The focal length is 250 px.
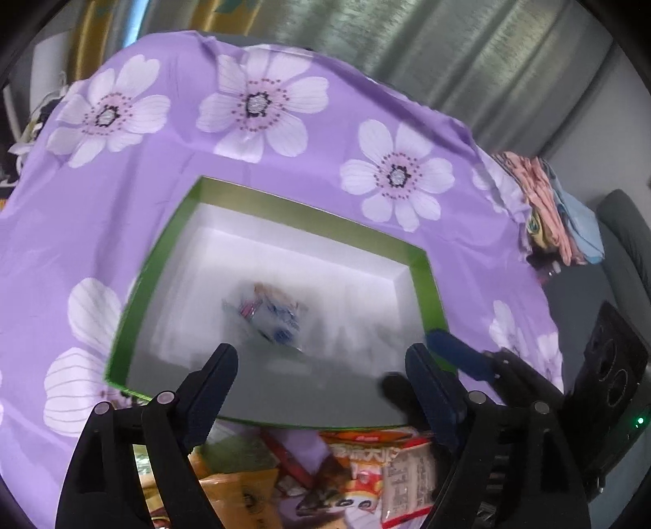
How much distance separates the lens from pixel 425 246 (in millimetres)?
401

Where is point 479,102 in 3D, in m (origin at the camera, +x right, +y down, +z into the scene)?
(0.630, -0.706, 0.675)

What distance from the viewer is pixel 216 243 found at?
0.822 ft

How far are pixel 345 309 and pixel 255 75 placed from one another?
1.265 feet

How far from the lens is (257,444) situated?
0.520ft

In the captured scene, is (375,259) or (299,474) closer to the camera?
(299,474)

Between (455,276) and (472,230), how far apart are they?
158 mm

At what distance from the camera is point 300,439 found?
178mm

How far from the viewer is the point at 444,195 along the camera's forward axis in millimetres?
458

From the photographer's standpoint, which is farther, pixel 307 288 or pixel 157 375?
pixel 307 288

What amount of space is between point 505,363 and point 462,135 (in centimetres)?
46.1

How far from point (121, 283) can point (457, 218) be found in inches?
22.68

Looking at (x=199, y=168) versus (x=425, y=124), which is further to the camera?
(x=425, y=124)

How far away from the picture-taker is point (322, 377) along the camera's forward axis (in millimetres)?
221

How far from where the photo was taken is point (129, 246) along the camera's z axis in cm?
20.1

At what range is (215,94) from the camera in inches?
11.37

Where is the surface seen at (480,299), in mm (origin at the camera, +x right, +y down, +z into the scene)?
(288, 40, 395)
